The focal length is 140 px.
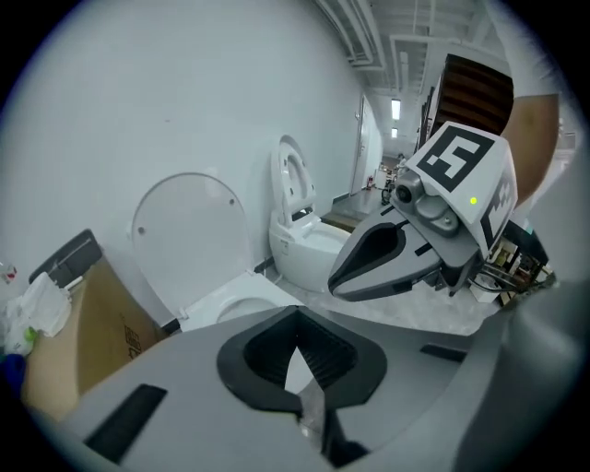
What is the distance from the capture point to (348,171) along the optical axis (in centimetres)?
220.4

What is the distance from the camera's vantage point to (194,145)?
1.533 feet

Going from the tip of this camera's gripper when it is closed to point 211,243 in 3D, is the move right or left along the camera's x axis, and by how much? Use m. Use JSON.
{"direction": "left", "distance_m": 0.288}

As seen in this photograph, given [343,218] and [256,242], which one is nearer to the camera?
[256,242]

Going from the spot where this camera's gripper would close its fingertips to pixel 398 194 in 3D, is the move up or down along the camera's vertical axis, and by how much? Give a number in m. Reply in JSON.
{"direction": "up", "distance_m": 0.093}

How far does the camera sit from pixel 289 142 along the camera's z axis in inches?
33.20

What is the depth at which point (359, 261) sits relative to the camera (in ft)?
0.504

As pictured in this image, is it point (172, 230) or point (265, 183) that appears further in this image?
point (265, 183)

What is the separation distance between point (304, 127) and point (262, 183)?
25.99 inches

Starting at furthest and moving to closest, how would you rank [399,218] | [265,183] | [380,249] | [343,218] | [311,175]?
[343,218]
[311,175]
[265,183]
[380,249]
[399,218]

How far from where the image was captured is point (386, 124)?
12.390 feet

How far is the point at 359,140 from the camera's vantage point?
215.7cm

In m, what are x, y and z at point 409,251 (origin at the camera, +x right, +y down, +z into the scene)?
(0.092, 0.012, 0.094)

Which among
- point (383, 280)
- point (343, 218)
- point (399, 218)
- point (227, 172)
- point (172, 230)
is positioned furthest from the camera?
point (343, 218)

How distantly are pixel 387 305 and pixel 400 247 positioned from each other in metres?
1.094

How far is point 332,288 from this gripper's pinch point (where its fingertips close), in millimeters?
43

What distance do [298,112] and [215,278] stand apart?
1.251 m

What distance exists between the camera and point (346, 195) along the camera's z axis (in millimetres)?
2507

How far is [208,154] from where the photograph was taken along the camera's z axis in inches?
21.25

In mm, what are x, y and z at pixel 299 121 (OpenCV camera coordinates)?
(25, -926, 925)

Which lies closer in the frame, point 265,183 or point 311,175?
point 265,183

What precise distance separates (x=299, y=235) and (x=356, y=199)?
235.0 cm

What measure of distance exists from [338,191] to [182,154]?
2.072 m

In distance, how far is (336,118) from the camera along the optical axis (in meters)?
1.358

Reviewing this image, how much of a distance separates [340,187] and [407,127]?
467.7 cm

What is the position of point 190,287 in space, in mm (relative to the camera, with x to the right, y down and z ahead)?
(-348, 167, 379)

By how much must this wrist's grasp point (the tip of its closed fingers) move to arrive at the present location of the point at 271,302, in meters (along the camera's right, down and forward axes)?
(-0.094, 0.180, 0.349)
